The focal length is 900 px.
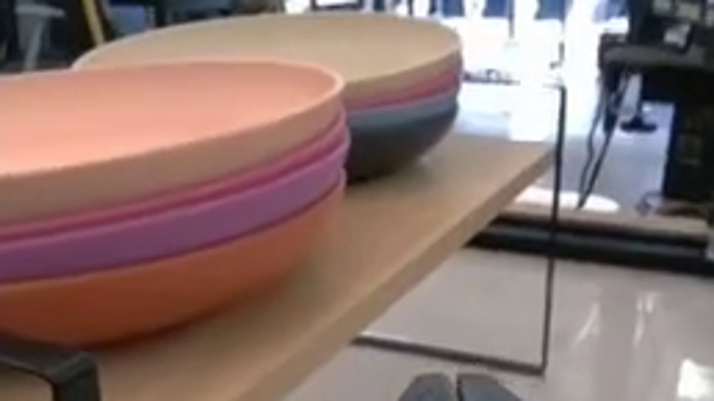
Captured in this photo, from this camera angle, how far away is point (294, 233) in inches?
10.57

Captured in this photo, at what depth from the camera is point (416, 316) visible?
25.78 inches

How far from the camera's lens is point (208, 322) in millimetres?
268

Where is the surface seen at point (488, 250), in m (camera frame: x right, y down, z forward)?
(0.118, 0.045, 0.800)

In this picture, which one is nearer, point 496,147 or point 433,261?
point 433,261

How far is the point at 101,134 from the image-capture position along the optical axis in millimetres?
360

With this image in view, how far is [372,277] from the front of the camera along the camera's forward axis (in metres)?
0.30

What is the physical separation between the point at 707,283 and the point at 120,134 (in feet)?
1.73

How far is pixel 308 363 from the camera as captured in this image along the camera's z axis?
0.821ft

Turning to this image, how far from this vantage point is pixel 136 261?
0.23 meters

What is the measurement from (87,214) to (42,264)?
0.054ft

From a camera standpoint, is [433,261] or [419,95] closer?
[433,261]

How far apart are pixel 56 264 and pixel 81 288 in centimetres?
1.0

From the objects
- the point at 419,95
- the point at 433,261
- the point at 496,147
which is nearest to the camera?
the point at 433,261

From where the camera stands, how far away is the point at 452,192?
0.41 meters

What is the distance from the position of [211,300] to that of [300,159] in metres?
0.05

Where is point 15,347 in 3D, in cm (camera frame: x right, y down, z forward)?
(-6.9, 3.0, 18.0)

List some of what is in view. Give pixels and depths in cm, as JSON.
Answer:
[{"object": "orange-red plate", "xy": [103, 297], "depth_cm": 23.6}]
